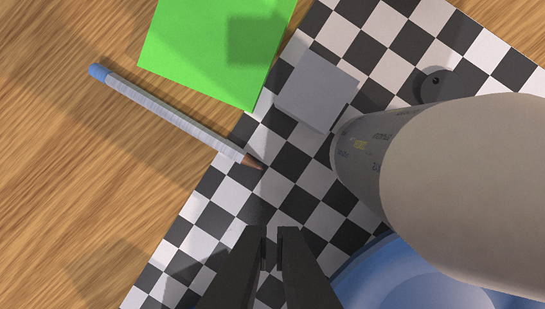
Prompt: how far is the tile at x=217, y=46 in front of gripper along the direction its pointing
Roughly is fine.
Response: 2cm or so.

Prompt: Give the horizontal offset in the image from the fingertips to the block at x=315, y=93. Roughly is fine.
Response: That's 2cm to the right.

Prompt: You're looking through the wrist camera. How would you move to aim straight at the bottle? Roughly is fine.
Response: Go 4cm to the right and 5cm up.

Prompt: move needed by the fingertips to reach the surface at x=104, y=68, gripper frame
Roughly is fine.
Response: It needs 10cm to the left, 10cm up and 2cm forward.

